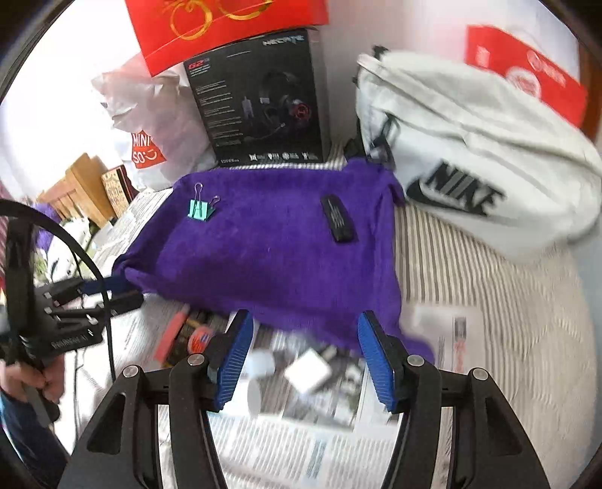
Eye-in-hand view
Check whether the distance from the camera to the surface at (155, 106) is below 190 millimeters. no
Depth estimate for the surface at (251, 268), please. The depth is 251 millimeters.
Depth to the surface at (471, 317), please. Close to 175 millimeters.
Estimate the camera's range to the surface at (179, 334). Looks like 207 millimeters.
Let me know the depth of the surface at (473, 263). Somewhere near 219 millimeters.
